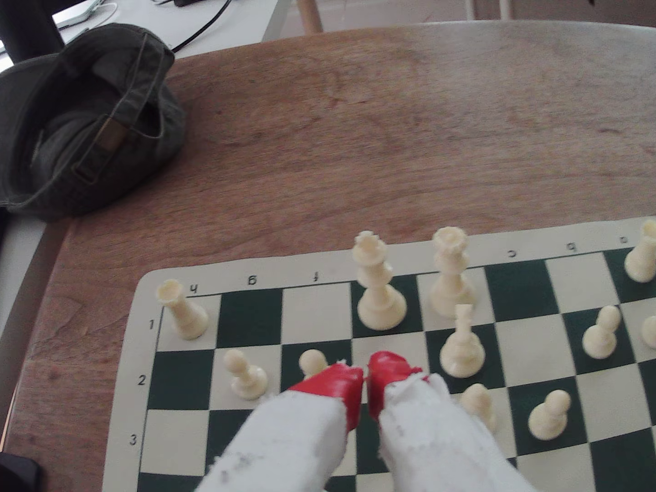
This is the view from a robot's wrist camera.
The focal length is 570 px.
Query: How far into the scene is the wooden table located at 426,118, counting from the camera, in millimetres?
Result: 391
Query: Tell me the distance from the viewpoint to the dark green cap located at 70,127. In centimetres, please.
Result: 37.6
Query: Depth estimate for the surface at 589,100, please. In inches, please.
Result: 14.9
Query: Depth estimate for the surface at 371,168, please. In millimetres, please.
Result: 367
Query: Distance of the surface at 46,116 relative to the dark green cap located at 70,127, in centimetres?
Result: 6.2
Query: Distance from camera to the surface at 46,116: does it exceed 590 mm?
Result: No.
